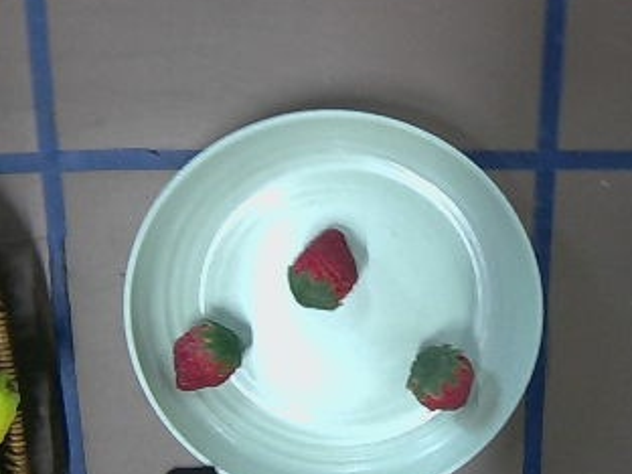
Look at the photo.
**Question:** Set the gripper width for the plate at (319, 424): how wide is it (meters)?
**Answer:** The plate at (319, 424): about 0.195 m.

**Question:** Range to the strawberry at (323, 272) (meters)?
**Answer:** 0.435 m or so.

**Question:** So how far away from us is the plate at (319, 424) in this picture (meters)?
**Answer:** Roughly 0.481 m.

